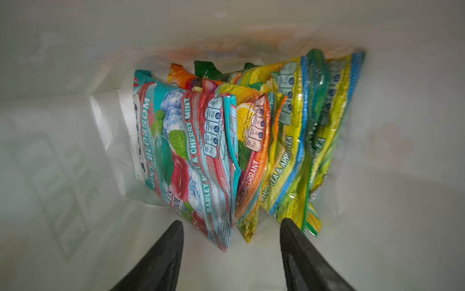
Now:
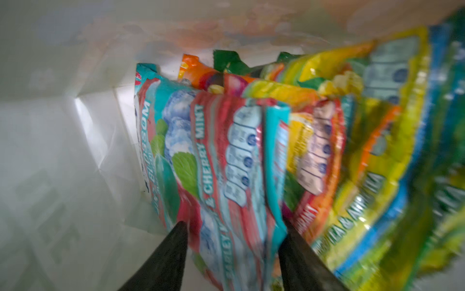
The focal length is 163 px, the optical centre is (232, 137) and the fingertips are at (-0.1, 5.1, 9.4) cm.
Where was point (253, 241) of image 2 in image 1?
[222, 181]
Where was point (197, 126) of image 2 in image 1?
[185, 112]
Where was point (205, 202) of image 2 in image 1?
[192, 160]
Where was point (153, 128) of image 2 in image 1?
[153, 116]
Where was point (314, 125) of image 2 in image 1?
[255, 110]
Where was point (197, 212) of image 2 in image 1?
[186, 171]
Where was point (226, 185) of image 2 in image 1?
[205, 146]
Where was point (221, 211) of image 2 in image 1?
[202, 164]
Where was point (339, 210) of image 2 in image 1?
[275, 163]
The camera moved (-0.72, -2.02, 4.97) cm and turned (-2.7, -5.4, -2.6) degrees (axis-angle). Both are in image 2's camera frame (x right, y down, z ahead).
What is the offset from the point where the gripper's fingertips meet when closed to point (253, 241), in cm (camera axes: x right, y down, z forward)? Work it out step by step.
Match in image 1: (222, 181)
Lens distortion: small
Without the rotation = (222, 181) rotated by (2.7, 5.4, 2.6) degrees = (236, 173)
Shift in y = 173 − 241 = -68 px
Pixels from centre = 173 − 137 = 36 px
Depth = (focal length × move down − pixels from centre × move ahead) / shift = (163 × (-2.02) − 36 × 4.97) / (-68) = (-329.26 − 178.92) / (-68) = -508.18 / (-68) = 7.5 cm
Right of the camera ≈ 1.0 cm
Down from the camera ≈ 4.5 cm
From the fingertips = (right, down, depth) − fingertips = (1.0, 4.5, 7.5) − (-0.1, 5.1, 9.4) = (1.1, -0.6, -1.9) cm
Between the fingers? maybe
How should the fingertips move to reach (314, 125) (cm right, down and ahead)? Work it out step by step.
Match in image 1: (255, 110)
Lens distortion: small
Without the rotation = (255, 110) rotated by (2.7, 5.4, 2.6) degrees = (273, 103)
Shift in x = 273 − 314 = -41 px
Pixels from centre = 273 − 232 = 41 px
Depth = (focal length × move right − pixels from centre × move ahead) / shift = (163 × (-0.72) − 41 × 4.97) / (-41) = (-117.36 − 203.77) / (-41) = -321.13 / (-41) = 7.8 cm
Right of the camera = (x − centre x) × depth / focal length = (314 − 232) × 7.8 / 163 = 3.9 cm
Down from the camera = (y − centre y) × depth / focal length = (125 − 137) × 7.8 / 163 = -0.6 cm
From the fingertips = (right, down, depth) − fingertips = (3.9, -0.6, 7.8) − (-0.1, 5.1, 9.4) = (4.0, -5.7, -1.6) cm
Between the fingers? no
